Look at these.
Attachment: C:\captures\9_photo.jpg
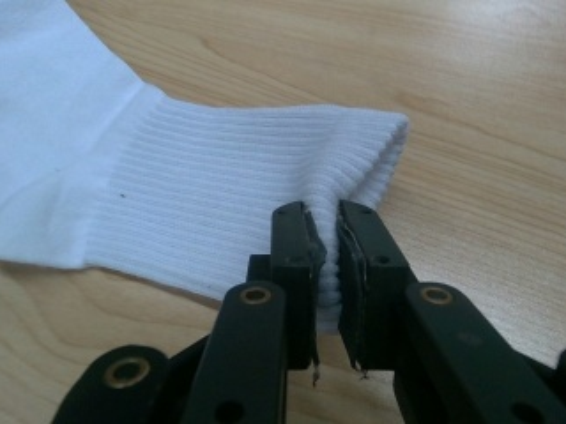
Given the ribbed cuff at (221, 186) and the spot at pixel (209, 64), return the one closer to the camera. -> The ribbed cuff at (221, 186).
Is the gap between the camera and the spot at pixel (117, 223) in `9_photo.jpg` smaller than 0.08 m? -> No.
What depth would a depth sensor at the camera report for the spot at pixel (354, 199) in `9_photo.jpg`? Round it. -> 0.11 m.
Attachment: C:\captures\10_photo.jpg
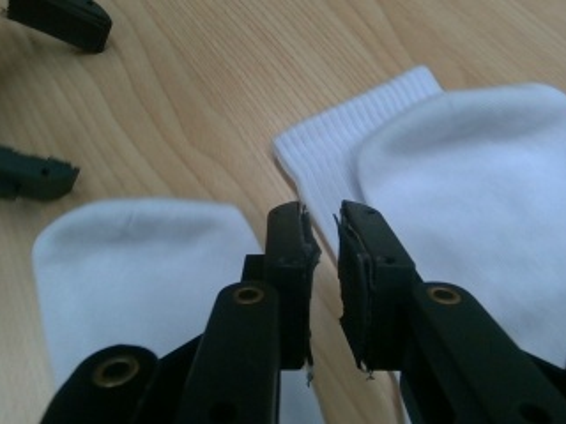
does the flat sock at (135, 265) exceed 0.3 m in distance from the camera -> No.
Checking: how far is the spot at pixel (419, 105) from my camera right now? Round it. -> 0.13 m.
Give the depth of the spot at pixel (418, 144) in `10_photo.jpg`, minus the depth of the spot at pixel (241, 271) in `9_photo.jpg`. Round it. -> 0.02 m.
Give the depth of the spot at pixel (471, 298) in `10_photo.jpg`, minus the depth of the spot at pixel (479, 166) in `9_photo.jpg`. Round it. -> -0.07 m.
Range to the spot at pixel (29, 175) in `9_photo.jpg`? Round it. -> 0.15 m.
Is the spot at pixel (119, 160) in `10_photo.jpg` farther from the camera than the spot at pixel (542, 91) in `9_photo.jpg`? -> Yes.
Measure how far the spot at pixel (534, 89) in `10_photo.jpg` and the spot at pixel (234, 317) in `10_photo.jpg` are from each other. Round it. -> 0.13 m.
